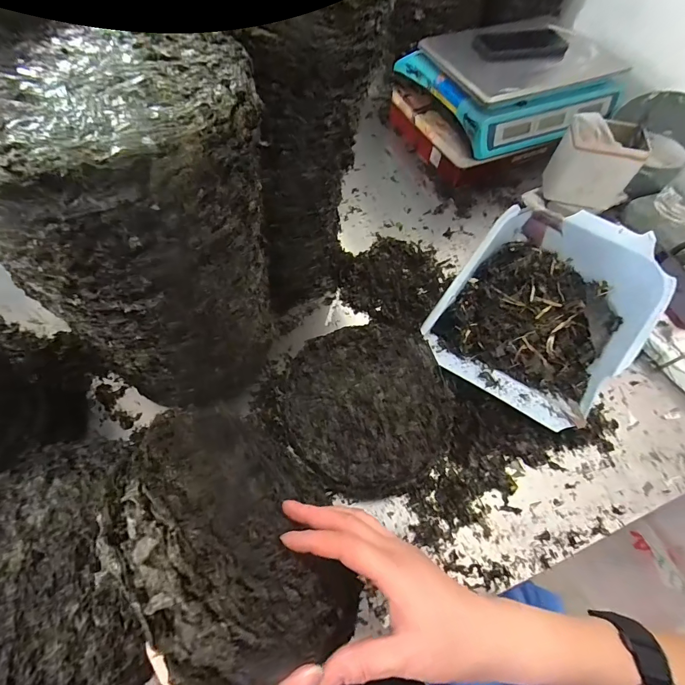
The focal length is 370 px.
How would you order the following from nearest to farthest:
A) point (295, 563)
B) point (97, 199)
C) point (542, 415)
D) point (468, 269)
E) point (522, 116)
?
point (97, 199)
point (295, 563)
point (542, 415)
point (468, 269)
point (522, 116)

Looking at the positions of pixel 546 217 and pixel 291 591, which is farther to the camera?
pixel 546 217

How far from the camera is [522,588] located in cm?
54.3

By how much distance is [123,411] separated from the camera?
1.619 feet

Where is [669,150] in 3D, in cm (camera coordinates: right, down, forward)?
(74.0, -43.4, 82.7)

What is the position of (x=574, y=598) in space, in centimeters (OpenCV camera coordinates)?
(44.1, 48.7, 69.6)

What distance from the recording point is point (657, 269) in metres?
0.49

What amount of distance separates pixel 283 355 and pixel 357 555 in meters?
0.34

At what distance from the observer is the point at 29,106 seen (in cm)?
20.8

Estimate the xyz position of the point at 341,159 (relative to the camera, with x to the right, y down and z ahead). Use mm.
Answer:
(-1, -216, 431)

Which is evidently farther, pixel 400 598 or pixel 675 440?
pixel 675 440

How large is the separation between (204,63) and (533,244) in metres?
0.51

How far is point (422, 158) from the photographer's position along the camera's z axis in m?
0.83

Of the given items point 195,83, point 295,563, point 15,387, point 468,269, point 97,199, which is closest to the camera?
point 97,199

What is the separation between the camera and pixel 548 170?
69.5cm

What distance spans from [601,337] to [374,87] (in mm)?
883

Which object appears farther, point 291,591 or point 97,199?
point 291,591

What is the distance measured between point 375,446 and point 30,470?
1.086 ft

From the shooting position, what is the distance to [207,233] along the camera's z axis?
0.833 ft

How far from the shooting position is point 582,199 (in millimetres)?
682

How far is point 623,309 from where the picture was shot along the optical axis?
21.11 inches

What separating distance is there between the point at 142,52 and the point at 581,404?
60.9 cm

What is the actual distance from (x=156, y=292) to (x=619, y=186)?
2.580 feet
